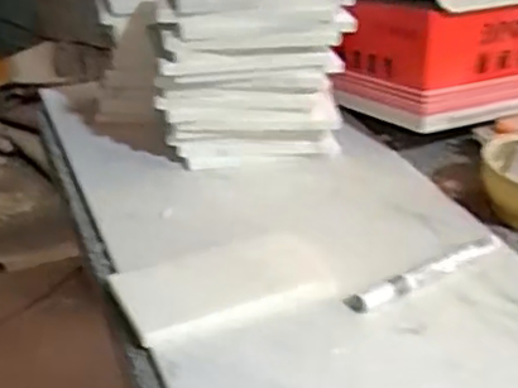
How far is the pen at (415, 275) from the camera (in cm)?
55.9
